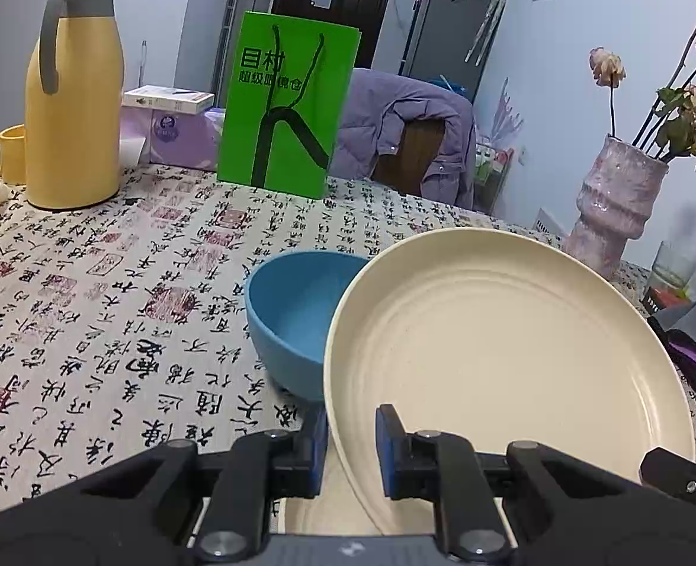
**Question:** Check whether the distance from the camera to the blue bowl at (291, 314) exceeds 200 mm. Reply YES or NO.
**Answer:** YES

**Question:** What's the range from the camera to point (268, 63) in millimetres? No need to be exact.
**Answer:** 600 mm

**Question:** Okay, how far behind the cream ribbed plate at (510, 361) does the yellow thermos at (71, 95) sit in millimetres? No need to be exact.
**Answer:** 226 mm

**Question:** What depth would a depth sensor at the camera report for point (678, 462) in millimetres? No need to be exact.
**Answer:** 153 mm

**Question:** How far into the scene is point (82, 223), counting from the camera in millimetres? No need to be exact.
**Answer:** 479 mm

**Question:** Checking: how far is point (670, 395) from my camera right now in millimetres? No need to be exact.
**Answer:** 186 mm

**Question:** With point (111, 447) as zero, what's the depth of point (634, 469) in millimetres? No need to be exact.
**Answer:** -81 mm

